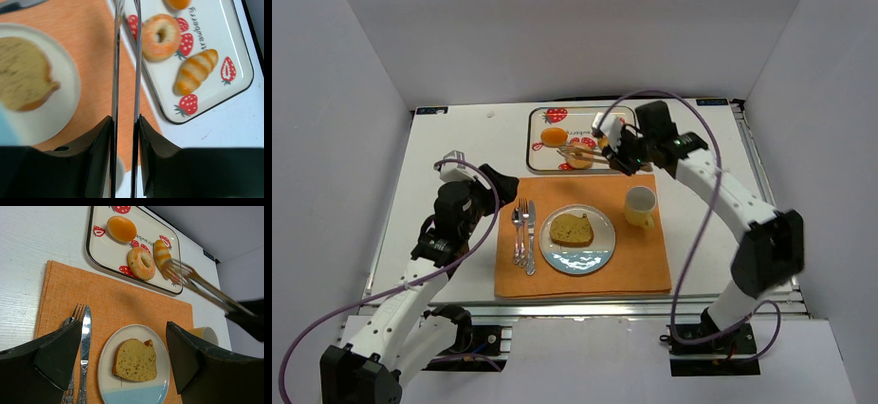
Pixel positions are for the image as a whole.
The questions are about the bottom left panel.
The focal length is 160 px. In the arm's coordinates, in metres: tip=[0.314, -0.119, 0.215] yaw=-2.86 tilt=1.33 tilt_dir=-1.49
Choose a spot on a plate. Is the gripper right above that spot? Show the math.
Plate: pixel (136, 392)
Going straight down, the gripper lands at: (61, 345)
Offset right in the picture ≈ 0.173 m
Offset up in the picture ≈ -0.085 m
Picture right, in the arm's axes = (cos(yaw), sin(yaw)) = (cos(-2.86), sin(-2.86)) = (-0.961, -0.278)
Picture up, in the arm's axes = (-sin(yaw), cos(yaw)) = (0.278, -0.961)
Move = offset right × picture right + offset up × picture up = 0.173 × (-0.961, -0.278) + (-0.085) × (0.278, -0.961) = (-0.190, 0.034) m
Target = tip + move = (0.314, -0.119) + (-0.190, 0.034) = (0.124, -0.085) m
Length of the move = √((-0.190)² + 0.034²) = 0.193 m
Lined up (within 0.02 m)? 0.193 ≥ 0.02, so no
